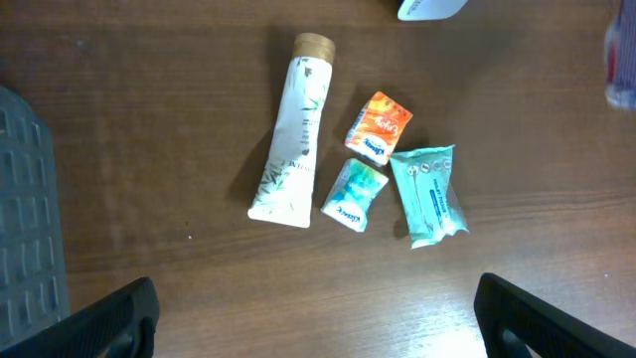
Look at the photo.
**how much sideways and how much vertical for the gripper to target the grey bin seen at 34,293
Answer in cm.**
23.4 cm to the left, 12.8 cm down.

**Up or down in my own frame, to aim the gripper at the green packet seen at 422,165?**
Down.

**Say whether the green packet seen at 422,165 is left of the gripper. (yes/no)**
No.

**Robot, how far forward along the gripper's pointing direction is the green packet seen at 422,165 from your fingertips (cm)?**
28.3 cm.

